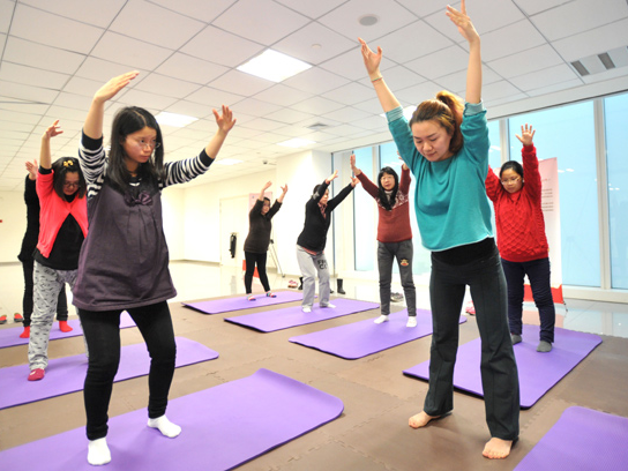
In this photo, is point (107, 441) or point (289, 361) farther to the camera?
point (289, 361)

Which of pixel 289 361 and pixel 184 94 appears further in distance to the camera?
pixel 184 94

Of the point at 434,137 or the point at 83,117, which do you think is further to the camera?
the point at 83,117

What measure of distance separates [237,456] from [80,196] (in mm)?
1850

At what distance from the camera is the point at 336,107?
226 inches

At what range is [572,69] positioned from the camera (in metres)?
4.49

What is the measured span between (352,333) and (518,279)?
4.57 ft

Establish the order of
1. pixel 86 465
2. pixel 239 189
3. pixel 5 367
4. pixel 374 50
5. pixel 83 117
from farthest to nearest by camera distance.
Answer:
pixel 239 189 > pixel 83 117 > pixel 374 50 > pixel 5 367 > pixel 86 465

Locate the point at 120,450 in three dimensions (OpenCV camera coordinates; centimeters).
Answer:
(-77, 86, 151)

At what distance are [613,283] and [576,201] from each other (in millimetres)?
1271

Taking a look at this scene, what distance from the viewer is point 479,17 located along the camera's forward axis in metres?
3.42

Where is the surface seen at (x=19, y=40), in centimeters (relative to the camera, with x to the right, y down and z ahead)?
(-281, -185, 358)

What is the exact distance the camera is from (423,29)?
3590 mm

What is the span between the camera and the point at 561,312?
446 centimetres

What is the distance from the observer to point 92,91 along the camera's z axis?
16.0 ft

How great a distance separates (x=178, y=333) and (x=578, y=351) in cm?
327

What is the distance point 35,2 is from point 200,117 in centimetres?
303

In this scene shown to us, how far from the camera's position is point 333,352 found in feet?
9.16

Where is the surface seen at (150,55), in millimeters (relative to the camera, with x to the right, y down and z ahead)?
(-1723, -1894, 3982)

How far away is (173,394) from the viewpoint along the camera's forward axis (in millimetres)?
2122

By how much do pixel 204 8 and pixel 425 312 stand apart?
143 inches

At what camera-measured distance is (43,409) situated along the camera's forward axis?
1951 mm

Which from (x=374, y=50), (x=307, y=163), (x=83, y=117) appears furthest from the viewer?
(x=307, y=163)
